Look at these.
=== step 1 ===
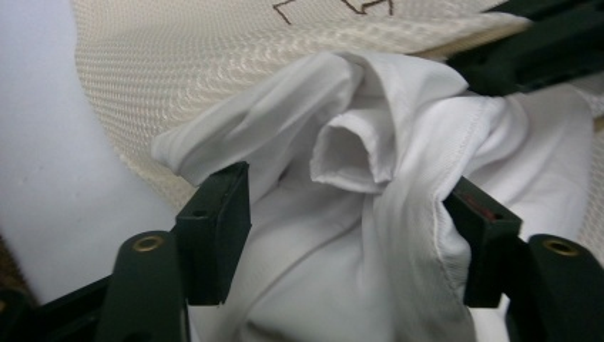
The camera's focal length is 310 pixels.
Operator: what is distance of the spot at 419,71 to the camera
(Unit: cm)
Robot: 7.5
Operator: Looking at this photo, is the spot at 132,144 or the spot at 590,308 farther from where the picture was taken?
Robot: spot at 132,144
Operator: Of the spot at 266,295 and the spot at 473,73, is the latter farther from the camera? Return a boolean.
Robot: False
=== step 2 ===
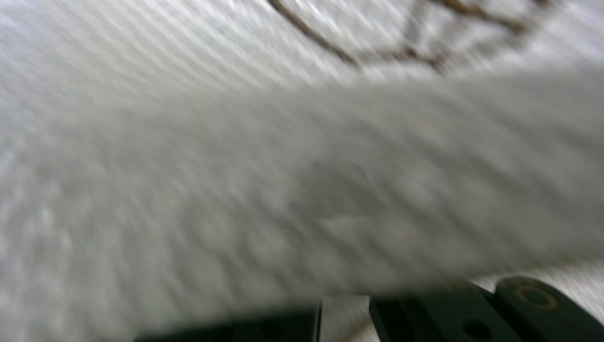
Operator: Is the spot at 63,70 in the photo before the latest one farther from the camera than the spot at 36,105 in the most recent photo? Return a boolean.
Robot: True
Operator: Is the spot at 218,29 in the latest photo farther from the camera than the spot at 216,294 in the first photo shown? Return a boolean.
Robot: True
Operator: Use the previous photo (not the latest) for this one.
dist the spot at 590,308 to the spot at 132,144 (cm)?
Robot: 16.4
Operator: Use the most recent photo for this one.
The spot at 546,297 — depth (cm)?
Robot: 6.4
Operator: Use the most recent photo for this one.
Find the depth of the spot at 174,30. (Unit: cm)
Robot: 13.2
